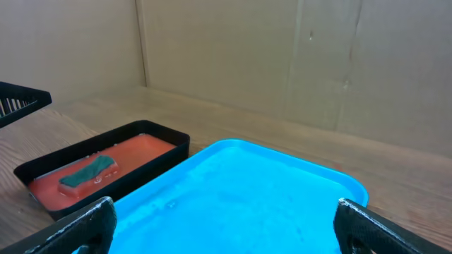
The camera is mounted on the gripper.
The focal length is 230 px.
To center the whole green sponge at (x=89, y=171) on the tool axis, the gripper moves 24.1 cm to the left and 17.0 cm down.
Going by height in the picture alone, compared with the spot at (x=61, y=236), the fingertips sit higher.
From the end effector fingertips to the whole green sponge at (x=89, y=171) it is 39.3 cm.
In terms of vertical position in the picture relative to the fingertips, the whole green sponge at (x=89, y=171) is further up.
